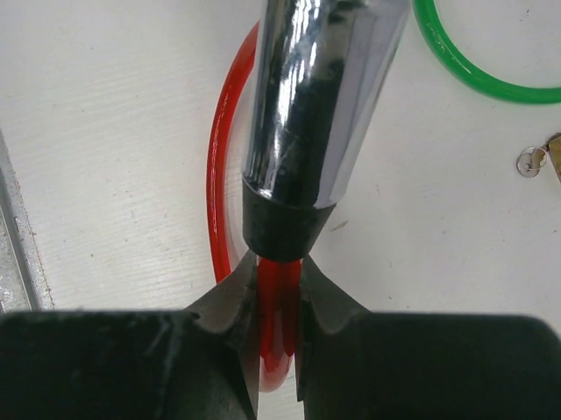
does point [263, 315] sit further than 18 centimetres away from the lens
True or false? False.
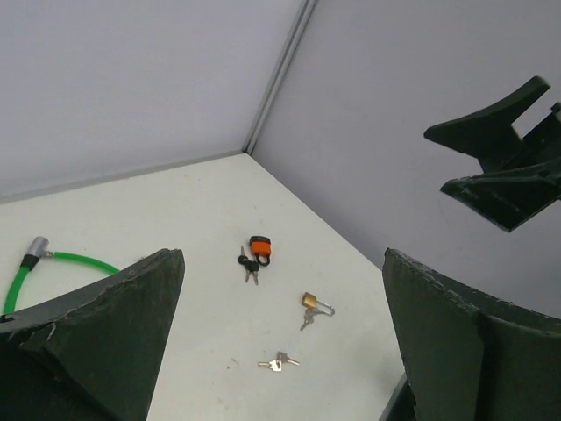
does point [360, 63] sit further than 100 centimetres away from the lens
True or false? False.
